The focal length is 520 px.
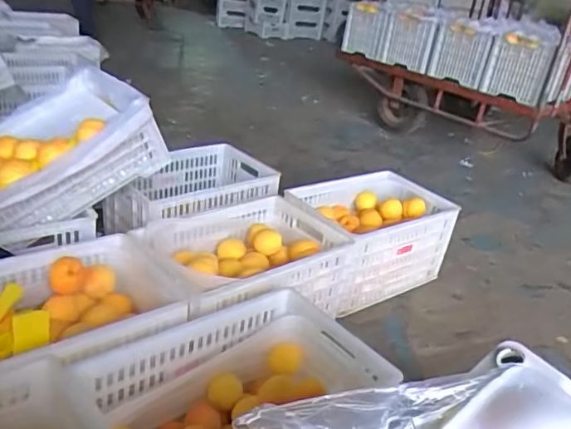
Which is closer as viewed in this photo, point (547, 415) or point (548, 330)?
point (547, 415)

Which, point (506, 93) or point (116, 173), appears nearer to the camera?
point (116, 173)

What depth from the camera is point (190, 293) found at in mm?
1059

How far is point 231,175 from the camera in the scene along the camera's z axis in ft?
6.160

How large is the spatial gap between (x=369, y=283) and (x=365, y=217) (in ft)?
0.728

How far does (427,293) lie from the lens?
155.3 cm

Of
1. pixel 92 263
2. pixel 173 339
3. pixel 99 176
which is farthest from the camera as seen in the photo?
pixel 99 176

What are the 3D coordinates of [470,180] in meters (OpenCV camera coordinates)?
(0.875, -0.159, 2.470)

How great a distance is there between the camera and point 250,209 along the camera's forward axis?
1.456 m

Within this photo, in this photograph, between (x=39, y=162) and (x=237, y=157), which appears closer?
(x=39, y=162)

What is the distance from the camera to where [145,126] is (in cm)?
126.9

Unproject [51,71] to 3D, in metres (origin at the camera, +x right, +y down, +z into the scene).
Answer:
(-1.086, -0.659, 2.415)

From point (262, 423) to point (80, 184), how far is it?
0.945 meters

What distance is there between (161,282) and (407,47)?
196.3 cm

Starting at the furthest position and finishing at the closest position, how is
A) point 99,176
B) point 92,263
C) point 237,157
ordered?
point 237,157 → point 99,176 → point 92,263

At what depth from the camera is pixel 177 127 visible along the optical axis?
102.97 inches

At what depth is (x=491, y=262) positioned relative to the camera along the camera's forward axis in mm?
1743

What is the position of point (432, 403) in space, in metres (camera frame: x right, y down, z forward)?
(0.127, 0.163, 0.449)

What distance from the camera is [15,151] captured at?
4.026ft

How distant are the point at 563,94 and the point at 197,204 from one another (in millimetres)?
1687

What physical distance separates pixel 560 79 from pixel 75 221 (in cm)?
195.4

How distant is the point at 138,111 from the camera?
4.173 feet

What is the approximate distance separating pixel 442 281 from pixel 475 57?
4.074 ft
